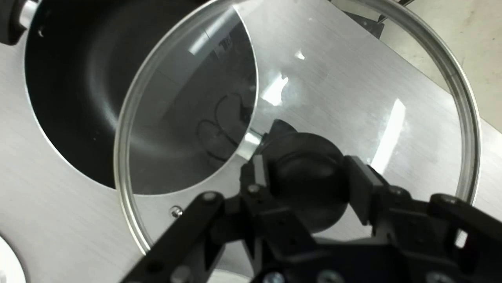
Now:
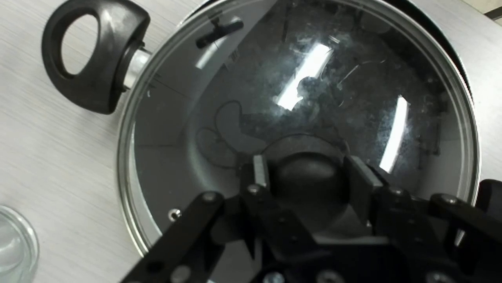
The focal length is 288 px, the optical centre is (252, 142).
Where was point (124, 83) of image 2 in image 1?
[20, 21]
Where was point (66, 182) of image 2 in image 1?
[4, 106]
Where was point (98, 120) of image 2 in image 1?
hidden
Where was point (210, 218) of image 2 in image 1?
on the gripper
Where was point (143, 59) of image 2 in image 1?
[33, 7]
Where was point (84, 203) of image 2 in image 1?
[18, 123]
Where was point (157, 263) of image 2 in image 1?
on the gripper
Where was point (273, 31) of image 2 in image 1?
out of view
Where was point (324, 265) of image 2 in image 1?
on the gripper
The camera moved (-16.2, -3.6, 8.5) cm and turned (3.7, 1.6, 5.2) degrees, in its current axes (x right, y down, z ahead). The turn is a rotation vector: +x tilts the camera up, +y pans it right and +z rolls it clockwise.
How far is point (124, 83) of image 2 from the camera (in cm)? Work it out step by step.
Same point in image 1: (20, 21)
Lens distortion: small
Without the rotation = (20, 21) rotated by (-3.7, -1.6, -5.2) degrees = (3, 61)
Shift in x = 3 − 124 = -121 px
Pixels from centre = 3 − 252 = -249 px
Depth = (focal length × move right − pixels from centre × move ahead) ÷ shift = (288 × (-16.2) − (-249) × 8.5) ÷ (-121) = (-4665.6 − (-2116.5)) ÷ (-121) = -2549.1 ÷ (-121) = 21.1 cm
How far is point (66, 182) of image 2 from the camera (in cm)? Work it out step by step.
Same point in image 1: (4, 106)
Lens distortion: small
Without the rotation = (4, 106) rotated by (-3.7, -1.6, -5.2) degrees = (-11, 147)
Shift in x = -11 − 66 = -77 px
Pixels from centre = -11 − 252 = -263 px
Depth = (focal length × move right − pixels from centre × move ahead) ÷ shift = (288 × (-16.2) − (-263) × 8.5) ÷ (-77) = (-4665.6 − (-2235.5)) ÷ (-77) = -2430.1 ÷ (-77) = 31.6 cm
